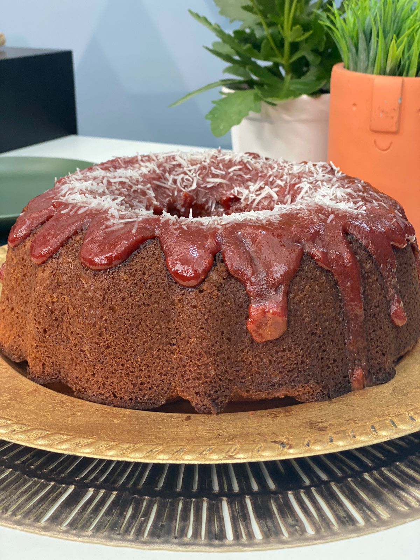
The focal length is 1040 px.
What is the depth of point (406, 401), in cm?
77.5
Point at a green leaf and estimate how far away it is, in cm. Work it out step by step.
Pixel: (206, 88)
Edges: (169, 105), (242, 80)
Size in pixels = √((242 − 169)² + (105 − 80)²) = 77 px
Actual size ≈ 8.7 cm
Distance from the camera = focal length × actual size / size in pixels = 1040 × 8.7 / 77 = 117.5 cm
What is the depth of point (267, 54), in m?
1.11
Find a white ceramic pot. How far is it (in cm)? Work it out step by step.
Pixel: (287, 130)
Edges: (232, 138), (327, 124)
Size in pixels = √((327 − 232)² + (138 − 124)²) = 96 px
Actual size ≈ 10.7 cm
Distance from the camera = focal length × actual size / size in pixels = 1040 × 10.7 / 96 = 115.9 cm
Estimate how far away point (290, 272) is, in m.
0.78
